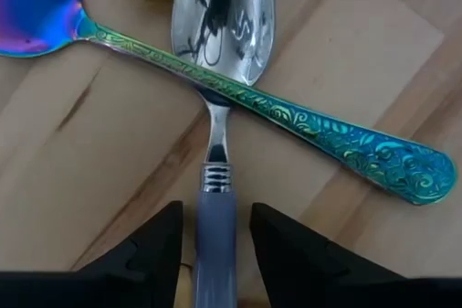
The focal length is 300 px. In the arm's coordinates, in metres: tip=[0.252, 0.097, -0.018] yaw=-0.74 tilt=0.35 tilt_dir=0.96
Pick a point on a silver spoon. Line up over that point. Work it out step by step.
Silver spoon: pixel (223, 28)
Spot straight below the gripper: (222, 218)
Gap right in the image: about 0.000 m
Gap up in the image: about 0.062 m
Image right, in the arm's axes = (cos(yaw), sin(yaw)) = (cos(-0.74), sin(-0.74)) = (0.738, -0.674)
Image up, in the arm's axes = (-sin(yaw), cos(yaw)) = (0.674, 0.738)
Move = gap right * image right + gap up * image up = 0.000 * (0.738, -0.674) + 0.062 * (0.674, 0.738) = (0.042, 0.046) m
New position = tip + move = (0.252, 0.097) + (0.042, 0.046) = (0.294, 0.143) m
Distance to move = sqrt(0.042^2 + 0.046^2) = 0.062 m
Lined up to begin with (within 0.02 m)? 0.062 >= 0.02, so no
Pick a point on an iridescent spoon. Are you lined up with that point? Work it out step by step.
Iridescent spoon: pixel (14, 27)
Spot straight below the gripper: (222, 218)
Gap right in the image: about -0.068 m
Gap up in the image: about 0.066 m
Image right, in the arm's axes = (cos(yaw), sin(yaw)) = (cos(-0.74), sin(-0.74)) = (0.738, -0.674)
Image up, in the arm's axes = (-sin(yaw), cos(yaw)) = (0.674, 0.738)
Move = gap right * image right + gap up * image up = -0.068 * (0.738, -0.674) + 0.066 * (0.674, 0.738) = (-0.006, 0.095) m
New position = tip + move = (0.252, 0.097) + (-0.006, 0.095) = (0.246, 0.192) m
Distance to move = sqrt((-0.006)^2 + 0.095^2) = 0.095 m
Lined up (within 0.02 m)? 0.095 >= 0.02, so no
